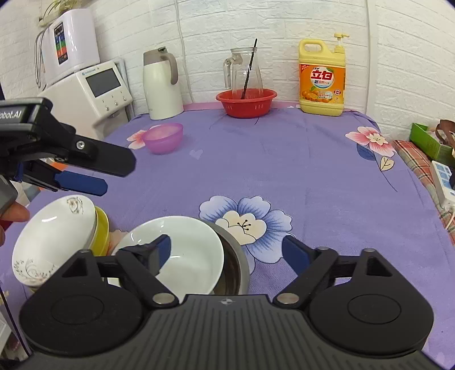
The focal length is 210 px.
To make space for a caption beside the white thermos, away from the yellow detergent bottle at (321, 80), should the image be padded on the left or right edge?

left

Is the right half of the image free of the part of the yellow bowl at (102, 230)?

yes

